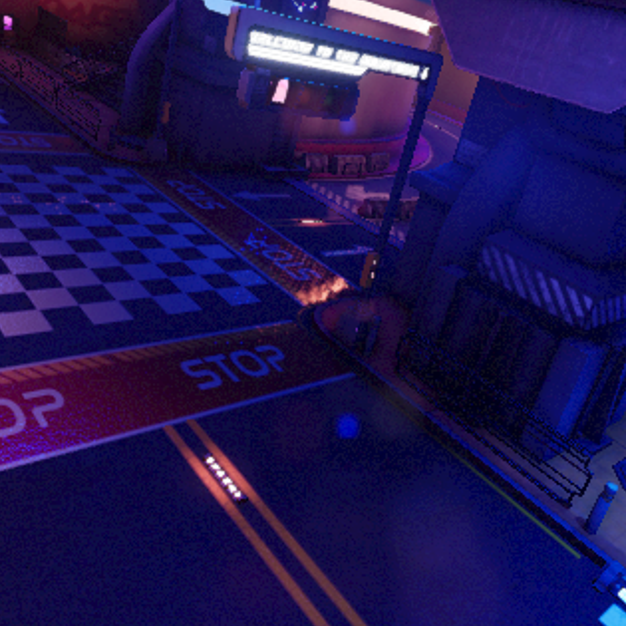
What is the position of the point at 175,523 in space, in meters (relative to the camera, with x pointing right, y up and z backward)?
(-2.07, -3.17, -10.26)

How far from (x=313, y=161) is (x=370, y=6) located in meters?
8.65

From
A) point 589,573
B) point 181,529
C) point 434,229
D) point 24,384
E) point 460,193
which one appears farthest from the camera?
point 434,229

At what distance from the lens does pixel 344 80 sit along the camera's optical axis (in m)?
12.0

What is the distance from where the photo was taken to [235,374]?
46.6 ft

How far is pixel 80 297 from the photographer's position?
15.6 m

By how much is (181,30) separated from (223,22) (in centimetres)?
710

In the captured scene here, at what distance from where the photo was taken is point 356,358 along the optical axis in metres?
15.6

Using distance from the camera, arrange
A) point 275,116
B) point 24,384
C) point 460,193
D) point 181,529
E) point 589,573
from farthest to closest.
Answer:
point 275,116, point 460,193, point 24,384, point 589,573, point 181,529

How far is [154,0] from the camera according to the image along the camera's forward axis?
4565cm

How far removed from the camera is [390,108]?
3717 centimetres

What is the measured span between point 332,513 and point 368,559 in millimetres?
1022

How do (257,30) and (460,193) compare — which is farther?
(460,193)

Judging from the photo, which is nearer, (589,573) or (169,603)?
(169,603)

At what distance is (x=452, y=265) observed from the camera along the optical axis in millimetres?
15099

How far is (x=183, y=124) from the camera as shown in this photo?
27.6 meters

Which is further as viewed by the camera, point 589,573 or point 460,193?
point 460,193

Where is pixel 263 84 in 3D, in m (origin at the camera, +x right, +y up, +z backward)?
(-0.86, 4.06, -10.91)

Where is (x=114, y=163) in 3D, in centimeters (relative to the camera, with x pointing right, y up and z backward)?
(-783, 603, -2527)

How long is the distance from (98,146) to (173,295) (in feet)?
41.4

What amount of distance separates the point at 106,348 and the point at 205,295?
3.79m

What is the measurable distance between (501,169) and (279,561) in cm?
1049

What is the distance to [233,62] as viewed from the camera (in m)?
26.5
